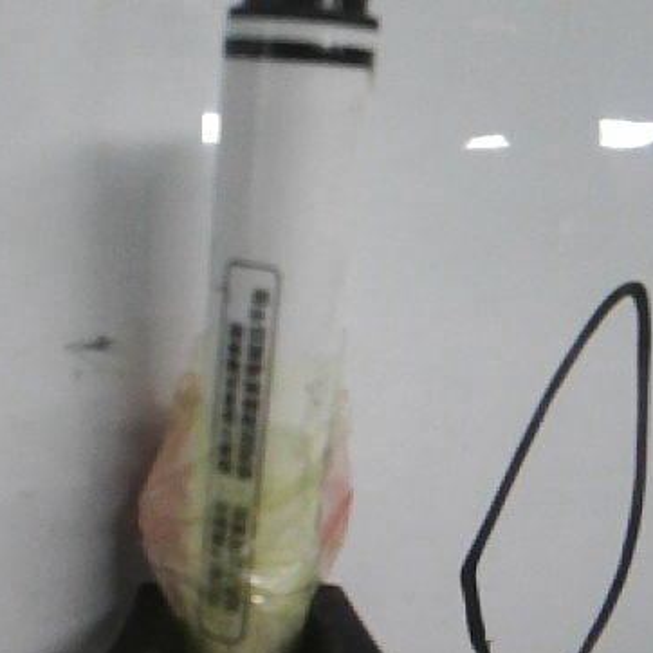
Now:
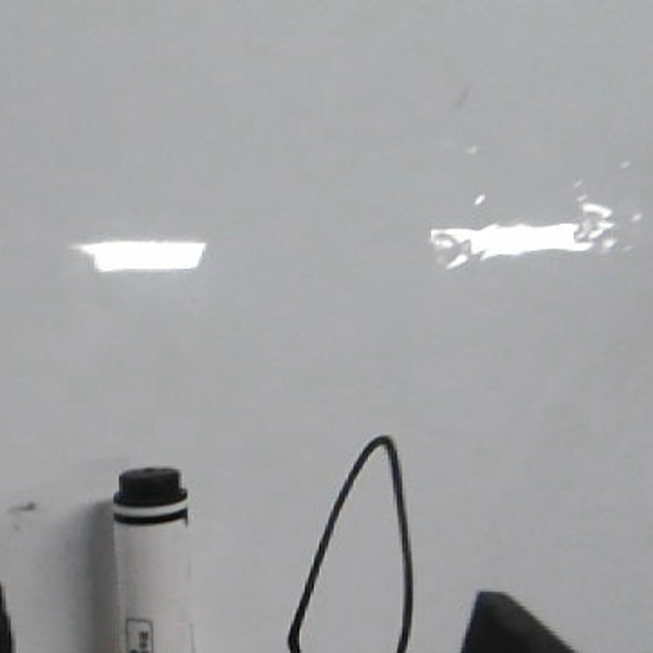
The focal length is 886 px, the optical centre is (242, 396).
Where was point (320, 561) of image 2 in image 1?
[520, 464]
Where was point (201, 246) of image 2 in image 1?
out of view
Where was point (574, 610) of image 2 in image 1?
out of view
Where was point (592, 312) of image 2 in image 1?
out of view
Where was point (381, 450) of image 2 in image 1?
[629, 303]
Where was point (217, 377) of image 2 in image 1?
[404, 159]
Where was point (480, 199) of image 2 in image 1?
out of view
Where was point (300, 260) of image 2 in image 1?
out of view
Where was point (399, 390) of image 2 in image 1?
out of view
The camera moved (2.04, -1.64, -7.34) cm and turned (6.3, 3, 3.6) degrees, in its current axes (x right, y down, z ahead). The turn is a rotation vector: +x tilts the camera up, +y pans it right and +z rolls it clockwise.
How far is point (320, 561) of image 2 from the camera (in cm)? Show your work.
Same point in image 1: (520, 464)
Lens distortion: small
Corrected for the turn = (520, 464) rotated by (-6.3, -3, -3.6) degrees = (480, 545)
Shift in x = 480 - 320 = 160 px
Pixels from centre = 480 - 242 = 238 px
Depth = (focal length * move right - pixels from centre * move ahead) / shift = (886 * 2.04 - 238 * (-7.34)) / 160 = (1807.44 - (-1746.92)) / 160 = 3554.36 / 160 = 22.2 cm
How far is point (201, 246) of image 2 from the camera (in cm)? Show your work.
Same point in image 1: out of view, so can't triangulate
Depth by eye ~ 19.7 cm
